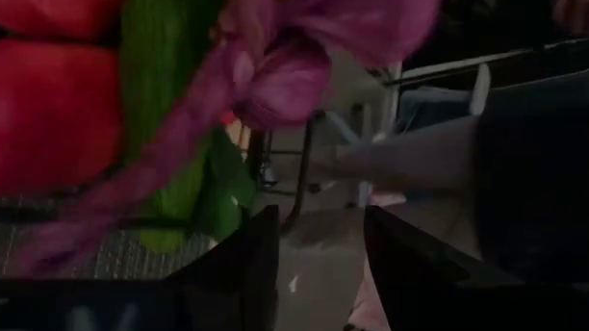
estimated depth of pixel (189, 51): 12.1 cm
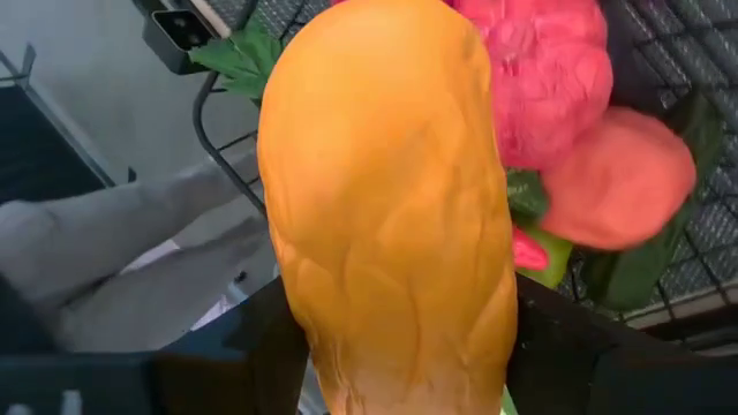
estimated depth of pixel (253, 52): 19.3 cm
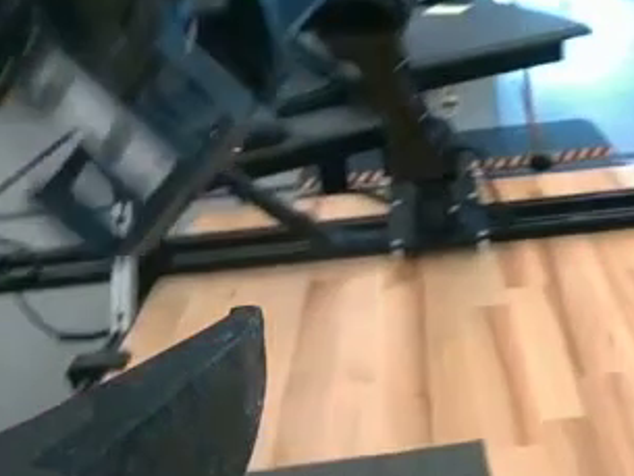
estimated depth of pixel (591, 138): 302.0 cm
